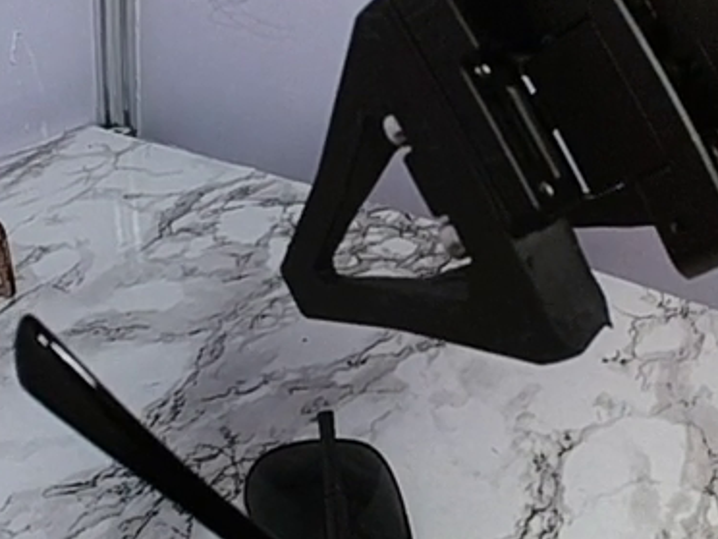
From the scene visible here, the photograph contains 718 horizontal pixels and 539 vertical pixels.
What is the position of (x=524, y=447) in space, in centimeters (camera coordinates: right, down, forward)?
(6.8, 7.3, 25.6)

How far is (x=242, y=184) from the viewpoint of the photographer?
0.470 metres

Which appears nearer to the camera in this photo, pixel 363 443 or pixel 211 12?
pixel 363 443

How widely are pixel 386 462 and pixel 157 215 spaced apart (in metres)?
0.256

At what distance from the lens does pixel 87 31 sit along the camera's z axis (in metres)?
0.578

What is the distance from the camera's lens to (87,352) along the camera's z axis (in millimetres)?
291

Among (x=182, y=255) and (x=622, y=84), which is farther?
(x=182, y=255)

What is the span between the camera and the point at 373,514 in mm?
212

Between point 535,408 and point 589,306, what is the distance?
18.1 centimetres

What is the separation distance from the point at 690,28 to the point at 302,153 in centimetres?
47.2

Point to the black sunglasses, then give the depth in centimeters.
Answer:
[331,507], 20.8 centimeters

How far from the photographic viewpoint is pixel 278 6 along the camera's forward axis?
1.686 feet

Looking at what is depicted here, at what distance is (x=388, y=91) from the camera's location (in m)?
0.108

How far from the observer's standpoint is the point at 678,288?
0.437 metres

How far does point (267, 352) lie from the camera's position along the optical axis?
301 mm

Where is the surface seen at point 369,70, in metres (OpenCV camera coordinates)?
(0.002, -0.035, 0.110)

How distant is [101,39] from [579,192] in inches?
23.96

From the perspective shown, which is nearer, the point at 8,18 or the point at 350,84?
the point at 350,84
